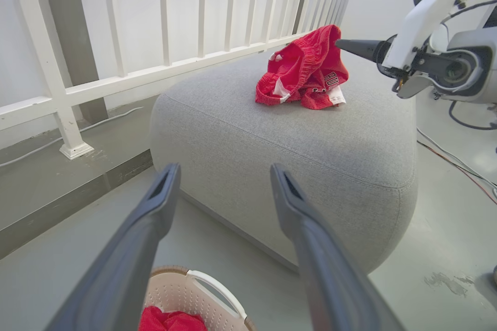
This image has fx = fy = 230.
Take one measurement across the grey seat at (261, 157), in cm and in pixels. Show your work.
True size ≈ 50.7 cm
Edges: (149, 140), (418, 182)
Apparent size = sqrt((418 - 149)^2 + (182 - 140)^2) = 272 px
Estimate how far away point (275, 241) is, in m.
0.422
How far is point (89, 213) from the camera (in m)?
0.592
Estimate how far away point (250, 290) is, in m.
0.482
